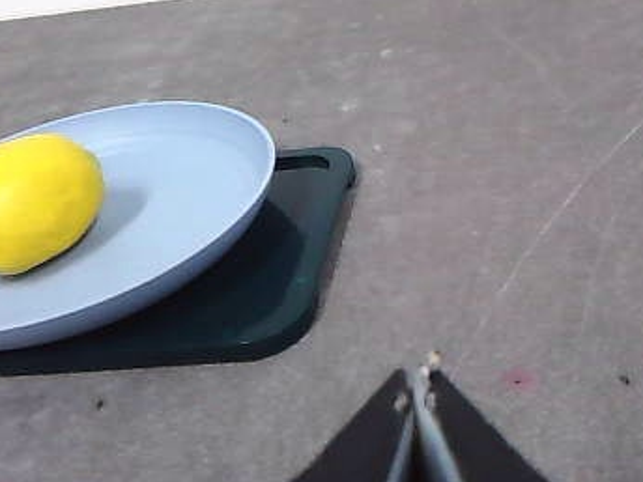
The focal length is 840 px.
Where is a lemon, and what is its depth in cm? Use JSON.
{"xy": [25, 195], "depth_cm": 36.5}
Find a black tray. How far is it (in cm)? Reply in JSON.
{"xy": [255, 301], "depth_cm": 35.0}
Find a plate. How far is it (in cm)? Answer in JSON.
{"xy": [187, 167], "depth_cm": 44.3}
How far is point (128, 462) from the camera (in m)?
0.292
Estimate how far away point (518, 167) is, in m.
0.422
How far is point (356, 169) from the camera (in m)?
0.445
